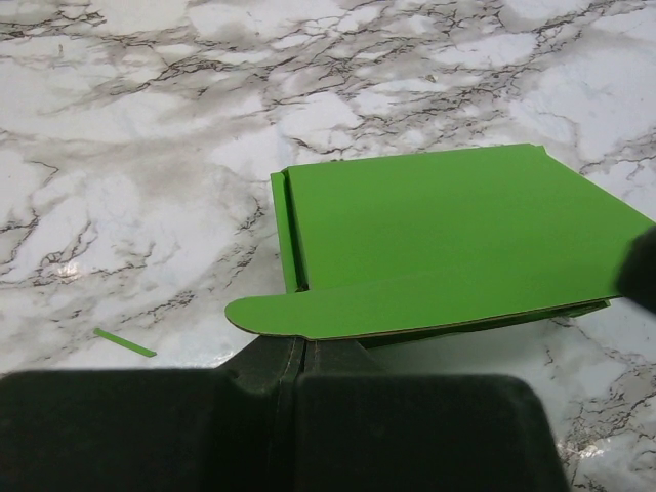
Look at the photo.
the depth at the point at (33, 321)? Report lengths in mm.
Approx. 167 millimetres
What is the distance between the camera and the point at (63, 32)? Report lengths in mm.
Approx. 228 millimetres
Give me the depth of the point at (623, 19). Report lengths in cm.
Approx. 27.4 centimetres
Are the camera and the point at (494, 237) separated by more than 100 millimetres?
Yes
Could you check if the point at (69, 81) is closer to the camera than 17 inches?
Yes
